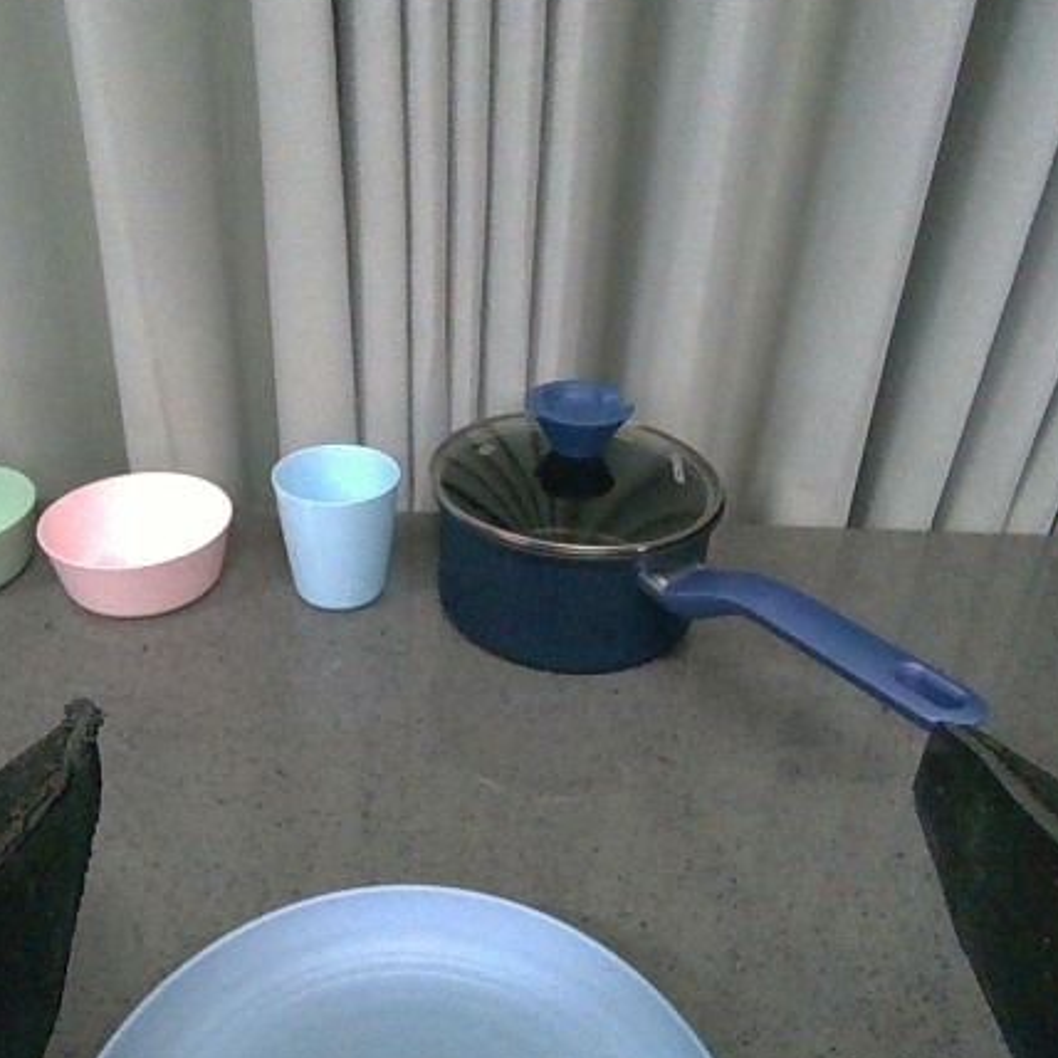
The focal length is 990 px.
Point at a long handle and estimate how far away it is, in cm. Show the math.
Pixel: (703, 592)
Edges: (675, 574), (986, 714)
Span in pixels = √((986 - 675)² + (714 - 574)²) = 341 px
True span ≈ 15.8 cm
Distance = focal length × true span / span in pixels = 990 × 15.8 / 341 = 45.9 cm
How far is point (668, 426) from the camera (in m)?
0.670
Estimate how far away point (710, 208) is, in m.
0.585
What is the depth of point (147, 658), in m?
0.560
